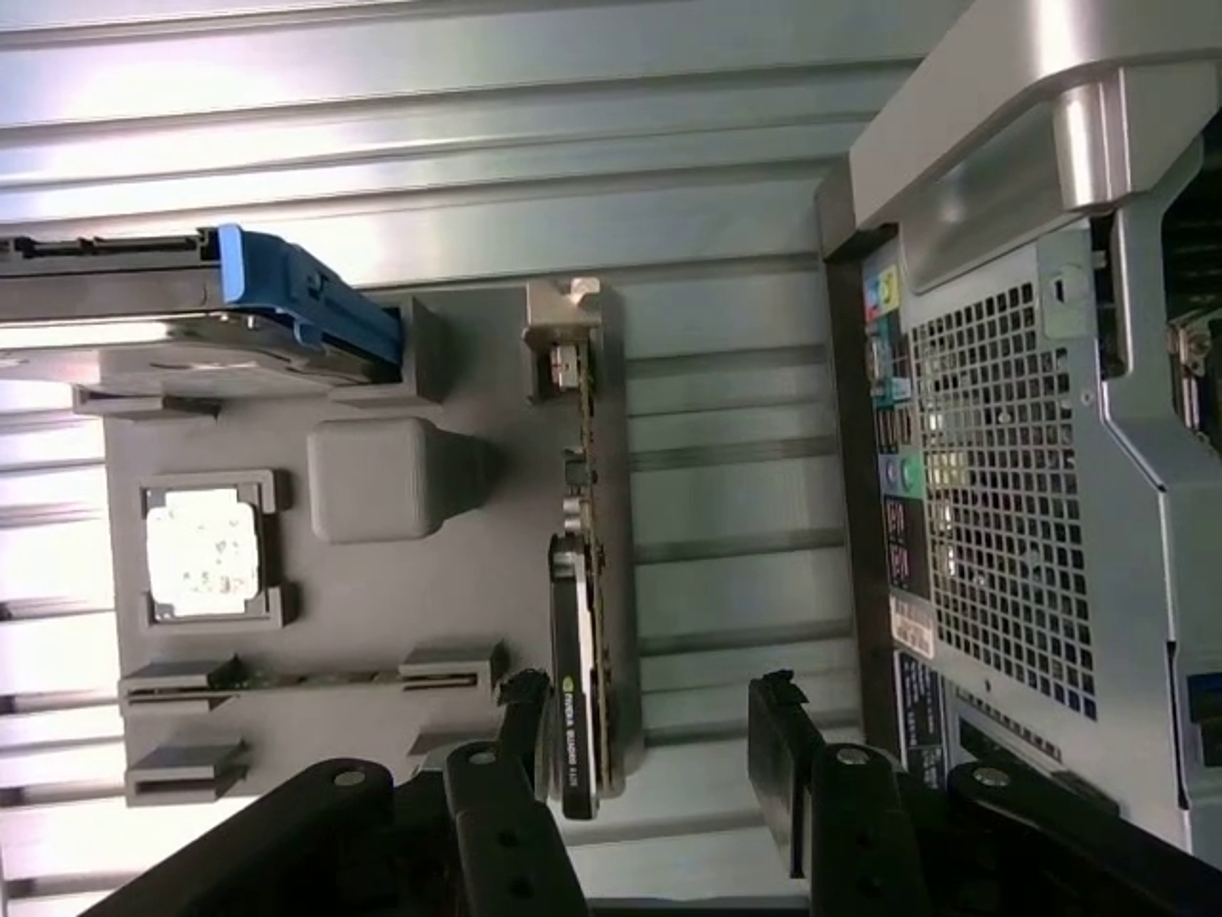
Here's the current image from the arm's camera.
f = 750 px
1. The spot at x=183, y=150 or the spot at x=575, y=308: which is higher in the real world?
the spot at x=575, y=308
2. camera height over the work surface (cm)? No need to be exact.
32 cm
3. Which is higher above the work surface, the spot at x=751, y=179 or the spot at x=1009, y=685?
the spot at x=1009, y=685
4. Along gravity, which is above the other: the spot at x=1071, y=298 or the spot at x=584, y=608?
the spot at x=1071, y=298
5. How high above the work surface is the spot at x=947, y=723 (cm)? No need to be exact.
2 cm
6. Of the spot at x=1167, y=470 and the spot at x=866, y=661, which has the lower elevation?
the spot at x=866, y=661
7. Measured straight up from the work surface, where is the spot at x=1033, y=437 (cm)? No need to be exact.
13 cm
